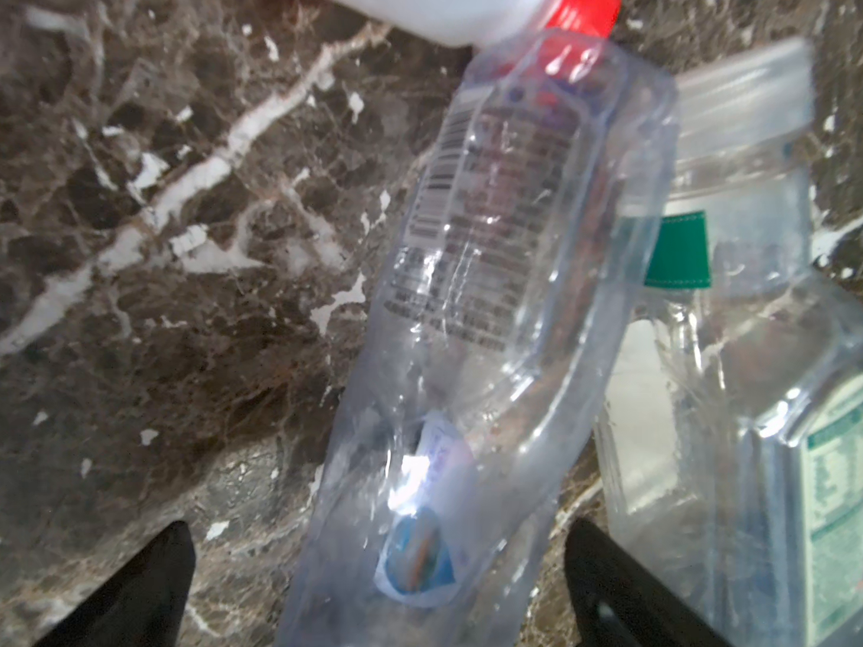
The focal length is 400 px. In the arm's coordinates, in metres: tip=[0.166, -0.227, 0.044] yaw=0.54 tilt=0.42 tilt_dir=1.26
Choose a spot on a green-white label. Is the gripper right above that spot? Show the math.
Green-white label: at (844, 510)
Going straight down, the gripper lands at: (346, 468)
Error right in the image ≈ 0.114 m
Error up in the image ≈ 0.002 m
Image right, in the arm's axes = (cos(yaw), sin(yaw)) = (cos(0.54), sin(0.54)) = (0.858, 0.514)
Image up, in the arm's axes = (-sin(yaw), cos(yaw)) = (-0.514, 0.858)
Move = error right · image right + error up · image up = 0.114 · (0.858, 0.514) + 0.002 · (-0.514, 0.858) = (0.097, 0.060) m
New position = tip + move = (0.166, -0.227) + (0.097, 0.060) = (0.263, -0.167) m
Length of the move = √(0.097² + 0.060²) = 0.114 m
Lined up (within 0.02 m)? 0.114 ≥ 0.02, so no
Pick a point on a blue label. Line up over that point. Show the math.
Blue label: at (422, 555)
Going straight down, the gripper lands at: (346, 468)
Error right in the image ≈ 0.003 m
Error up in the image ≈ 0.010 m (measured in the arm's xy plane; from this camera angle, the point appears below the landing spot)
Image right, in the arm's axes = (cos(yaw), sin(yaw)) = (cos(0.54), sin(0.54)) = (0.858, 0.514)
Image up, in the arm's axes = (-sin(yaw), cos(yaw)) = (-0.514, 0.858)
Move = error right · image right + error up · image up = 0.003 · (0.858, 0.514) + 0.010 · (-0.514, 0.858) = (-0.003, 0.010) m
New position = tip + move = (0.166, -0.227) + (-0.003, 0.010) = (0.163, -0.217) m
Length of the move = √((-0.003)² + 0.010²) = 0.010 m
Lined up to begin with (within 0.02 m)? 0.010 < 0.02, so yes
